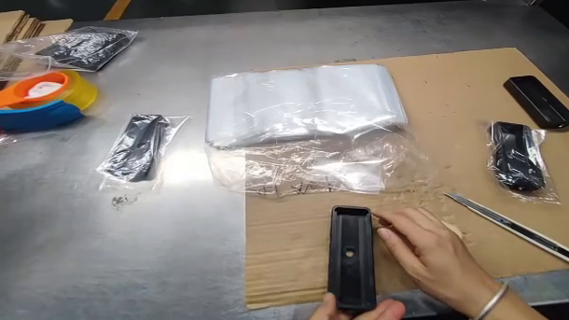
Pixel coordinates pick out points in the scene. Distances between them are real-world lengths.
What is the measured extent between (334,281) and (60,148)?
46.9 cm

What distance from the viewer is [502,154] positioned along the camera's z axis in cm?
40.3

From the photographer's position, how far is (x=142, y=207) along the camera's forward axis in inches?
17.75

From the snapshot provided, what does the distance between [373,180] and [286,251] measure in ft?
0.50

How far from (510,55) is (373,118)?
35.7cm

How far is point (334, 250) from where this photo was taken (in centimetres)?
39.2

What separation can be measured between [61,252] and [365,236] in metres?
0.37

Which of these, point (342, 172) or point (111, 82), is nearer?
point (342, 172)

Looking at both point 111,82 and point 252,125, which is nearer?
point 252,125

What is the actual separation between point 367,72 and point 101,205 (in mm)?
466

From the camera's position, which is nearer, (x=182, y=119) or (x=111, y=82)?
(x=182, y=119)

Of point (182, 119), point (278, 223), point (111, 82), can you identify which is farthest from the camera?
point (111, 82)

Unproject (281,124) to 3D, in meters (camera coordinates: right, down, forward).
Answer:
(-0.004, -0.069, 0.439)

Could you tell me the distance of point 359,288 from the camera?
37.6cm

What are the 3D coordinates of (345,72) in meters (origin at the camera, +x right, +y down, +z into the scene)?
(0.103, -0.193, 0.464)

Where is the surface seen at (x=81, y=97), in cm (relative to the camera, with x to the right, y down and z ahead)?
(-34.3, -14.2, 51.4)

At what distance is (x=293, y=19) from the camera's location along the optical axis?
1.904 ft

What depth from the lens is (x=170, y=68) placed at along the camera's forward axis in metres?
0.55

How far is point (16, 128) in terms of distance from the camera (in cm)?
52.9

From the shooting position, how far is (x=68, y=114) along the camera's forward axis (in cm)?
50.1

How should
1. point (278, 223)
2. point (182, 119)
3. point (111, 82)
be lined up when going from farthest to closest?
point (111, 82)
point (182, 119)
point (278, 223)

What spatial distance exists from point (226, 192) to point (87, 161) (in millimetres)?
229

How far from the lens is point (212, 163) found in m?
0.46
